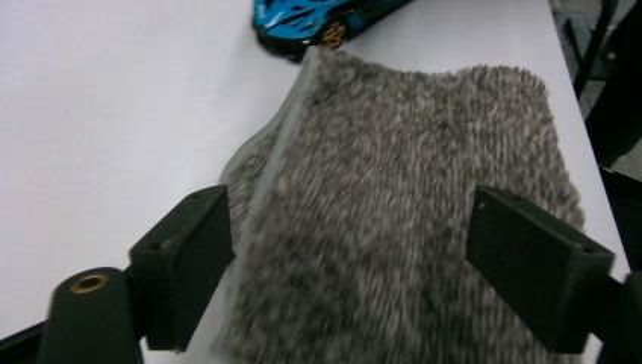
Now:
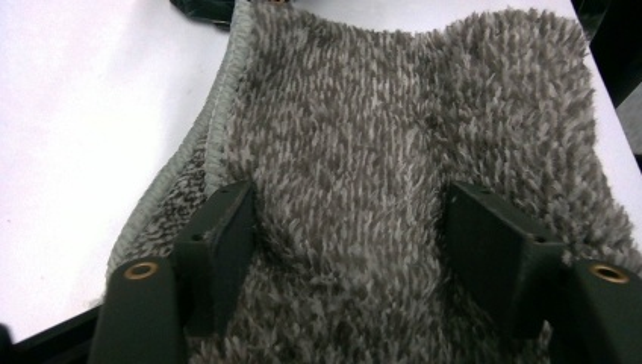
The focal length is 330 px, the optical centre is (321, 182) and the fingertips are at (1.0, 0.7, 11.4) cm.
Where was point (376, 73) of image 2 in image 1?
[401, 99]
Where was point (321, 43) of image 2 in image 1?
[364, 78]
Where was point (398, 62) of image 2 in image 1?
[418, 91]
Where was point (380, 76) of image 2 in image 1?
[403, 101]
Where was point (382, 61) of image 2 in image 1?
[406, 91]
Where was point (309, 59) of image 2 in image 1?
[355, 89]
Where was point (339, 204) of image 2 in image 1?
[368, 184]
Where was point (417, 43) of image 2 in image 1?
[432, 79]
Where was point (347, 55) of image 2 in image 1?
[381, 87]
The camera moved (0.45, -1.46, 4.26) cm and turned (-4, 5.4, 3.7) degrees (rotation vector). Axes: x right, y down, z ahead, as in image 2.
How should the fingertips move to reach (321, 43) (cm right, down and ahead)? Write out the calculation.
In image 1: (364, 78)
Lens distortion: small
Corrected for the turn = (364, 78) rotated by (4, -5.4, -3.7) degrees = (326, 51)
Shift in y = 51 - 43 = 8 px, too small to triangulate
Depth ≈ 10.9 cm
Right of the camera = (x - centre x) · depth / focal length = (321 - 321) · 10.9 / 330 = 0.0 cm
Down from the camera = (y - centre y) · depth / focal length = (43 - 182) · 10.9 / 330 = -4.6 cm
From the fingertips = (right, down, depth) - fingertips = (0.0, -4.6, 10.9) - (1.0, 0.7, 11.4) = (-1.0, -5.3, -0.5) cm
Between the fingers? no
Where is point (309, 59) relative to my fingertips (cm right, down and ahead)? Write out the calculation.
In image 1: (355, 89)
Lens distortion: small
Corrected for the turn = (355, 89) rotated by (4, -5.4, -3.7) degrees = (317, 63)
Shift in x = 317 - 309 = 8 px, too small to triangulate
Depth ≈ 10.6 cm
Right of the camera = (x - centre x) · depth / focal length = (309 - 321) · 10.6 / 330 = -0.4 cm
Down from the camera = (y - centre y) · depth / focal length = (59 - 182) · 10.6 / 330 = -4.0 cm
From the fingertips = (right, down, depth) - fingertips = (-0.4, -4.0, 10.6) - (1.0, 0.7, 11.4) = (-1.4, -4.7, -0.8) cm
Between the fingers? no
